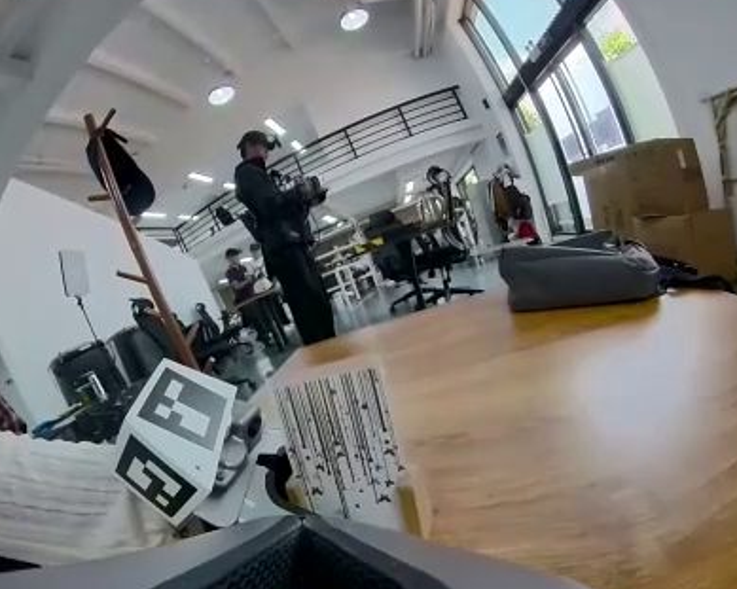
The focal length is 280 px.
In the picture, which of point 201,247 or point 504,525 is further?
point 201,247

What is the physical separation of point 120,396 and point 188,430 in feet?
4.470

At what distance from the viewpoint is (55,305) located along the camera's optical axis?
5.818 ft

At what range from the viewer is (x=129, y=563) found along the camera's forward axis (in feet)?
0.110

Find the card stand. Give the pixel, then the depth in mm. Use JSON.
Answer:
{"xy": [338, 436], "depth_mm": 170}

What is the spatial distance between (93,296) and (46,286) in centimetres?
60.9

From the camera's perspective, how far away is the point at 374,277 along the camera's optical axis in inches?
206.65

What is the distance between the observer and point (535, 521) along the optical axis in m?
0.154

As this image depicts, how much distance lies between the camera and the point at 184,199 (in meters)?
5.312

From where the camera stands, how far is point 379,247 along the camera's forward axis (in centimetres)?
196.7

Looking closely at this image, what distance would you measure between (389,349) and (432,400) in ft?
0.913

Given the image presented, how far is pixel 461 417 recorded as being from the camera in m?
0.309

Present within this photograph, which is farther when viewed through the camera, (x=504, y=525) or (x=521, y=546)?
(x=504, y=525)

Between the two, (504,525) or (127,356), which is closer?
(504,525)

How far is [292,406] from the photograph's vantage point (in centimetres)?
17.8

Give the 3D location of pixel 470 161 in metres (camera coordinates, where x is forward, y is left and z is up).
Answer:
(6.416, -2.286, 2.957)

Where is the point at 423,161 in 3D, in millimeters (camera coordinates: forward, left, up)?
(6066, -1176, 2751)

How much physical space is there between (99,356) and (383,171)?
5795 millimetres
